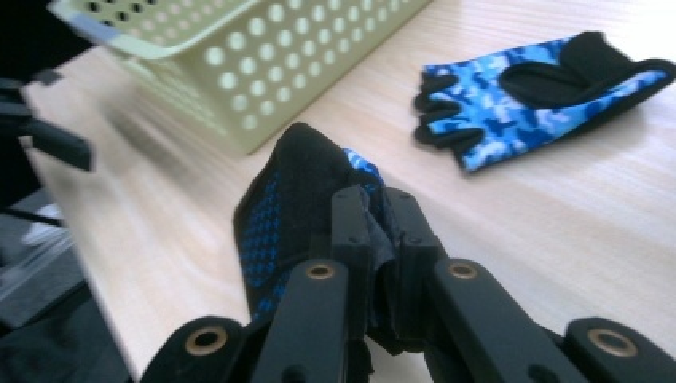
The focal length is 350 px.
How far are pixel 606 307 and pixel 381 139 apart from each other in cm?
13.5

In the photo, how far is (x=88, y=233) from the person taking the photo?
22.7cm

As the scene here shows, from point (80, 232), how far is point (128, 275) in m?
0.065

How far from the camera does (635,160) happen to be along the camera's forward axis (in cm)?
16.4

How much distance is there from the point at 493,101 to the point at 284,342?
188mm

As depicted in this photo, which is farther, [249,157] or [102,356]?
[102,356]

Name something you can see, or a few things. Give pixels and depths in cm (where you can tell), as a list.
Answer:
- blue dotted palm (290,211)
- pale yellow perforated basket (263,78): 20.9 cm

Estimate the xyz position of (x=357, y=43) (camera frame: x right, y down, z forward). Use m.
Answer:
(0.015, -0.109, 0.255)

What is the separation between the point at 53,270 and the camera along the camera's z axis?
1.084 meters

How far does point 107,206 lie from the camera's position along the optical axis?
0.240m

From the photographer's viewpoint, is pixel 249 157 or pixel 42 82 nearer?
pixel 249 157

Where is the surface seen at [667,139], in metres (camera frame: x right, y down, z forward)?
(0.160, -0.025, 0.167)

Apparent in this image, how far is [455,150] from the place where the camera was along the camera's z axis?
0.187 meters

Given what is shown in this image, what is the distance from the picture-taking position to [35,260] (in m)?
1.127

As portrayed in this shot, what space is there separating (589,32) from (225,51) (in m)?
0.211

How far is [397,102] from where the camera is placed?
0.230 metres

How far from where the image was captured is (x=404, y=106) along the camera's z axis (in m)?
0.227
